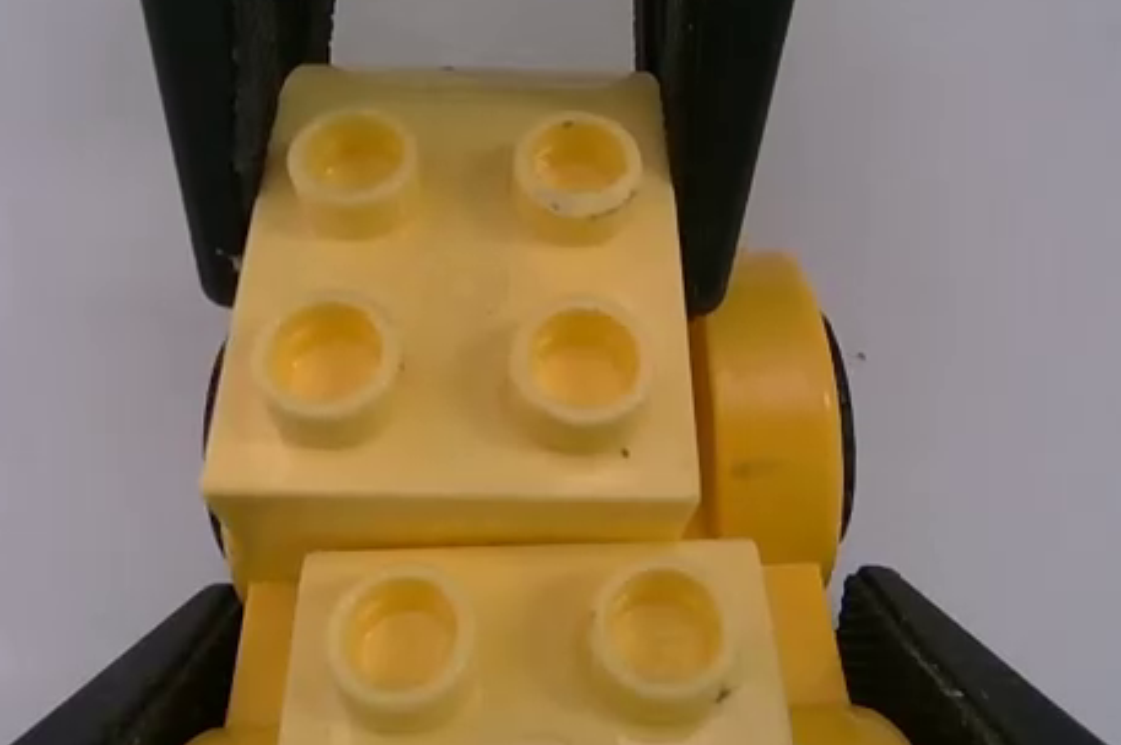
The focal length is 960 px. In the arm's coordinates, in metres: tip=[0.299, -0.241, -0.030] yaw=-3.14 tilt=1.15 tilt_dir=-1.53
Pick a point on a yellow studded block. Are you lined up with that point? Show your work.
Yellow studded block: pixel (533, 719)
Where the gripper would land if lowered straight down: (543, 633)
Offset right in the image ~ 0.002 m
Offset up in the image ~ -0.018 m
Image right, in the arm's axes = (cos(yaw), sin(yaw)) = (cos(-3.14), sin(-3.14)) = (-1.000, -0.002)
Image up, in the arm's axes = (-sin(yaw), cos(yaw)) = (0.002, -1.000)
Move = offset right * image right + offset up * image up = 0.002 * (-1.000, -0.002) + (-0.018) * (0.002, -1.000) = (-0.002, 0.018) m
Goal = tip + move = (0.299, -0.241) + (-0.002, 0.018) = (0.297, -0.223) m
Distance to move = sqrt((-0.002)**2 + 0.018**2) = 0.018 m
Lined up (within 0.02 m)? 0.018 < 0.02, so yes
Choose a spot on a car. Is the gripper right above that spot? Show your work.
Car: pixel (769, 422)
Where the gripper would land if lowered straight down: (543, 633)
Offset right in the image ~ 0.021 m
Offset up in the image ~ 0.008 m
Image right, in the arm's axes = (cos(yaw), sin(yaw)) = (cos(-3.14), sin(-3.14)) = (-1.000, -0.002)
Image up, in the arm's axes = (-sin(yaw), cos(yaw)) = (0.002, -1.000)
Move = offset right * image right + offset up * image up = 0.021 * (-1.000, -0.002) + 0.008 * (0.002, -1.000) = (-0.021, -0.008) m
Goal = tip + move = (0.299, -0.241) + (-0.021, -0.008) = (0.278, -0.249) m
Distance to move = sqrt((-0.021)**2 + (-0.008)**2) = 0.022 m
Lined up (within 0.02 m)? 0.022 >= 0.02, so no
